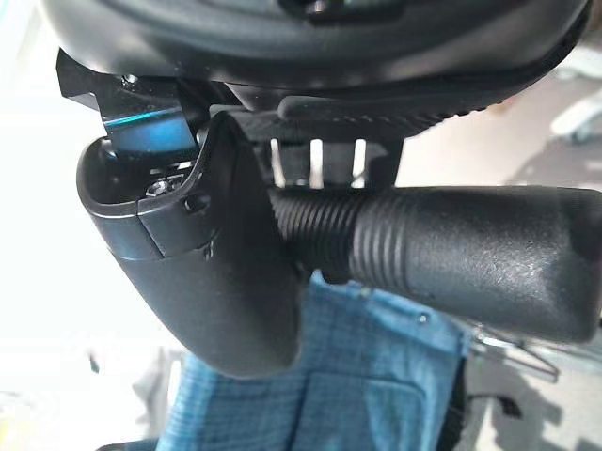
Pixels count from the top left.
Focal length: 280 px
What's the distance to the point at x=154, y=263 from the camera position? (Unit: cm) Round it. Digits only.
7
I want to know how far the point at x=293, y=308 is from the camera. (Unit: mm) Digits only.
95
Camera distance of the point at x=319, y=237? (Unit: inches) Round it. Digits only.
4
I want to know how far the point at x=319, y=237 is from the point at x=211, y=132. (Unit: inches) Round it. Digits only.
2
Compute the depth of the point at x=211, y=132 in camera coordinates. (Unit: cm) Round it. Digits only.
6
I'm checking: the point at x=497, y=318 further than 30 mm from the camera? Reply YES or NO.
YES.
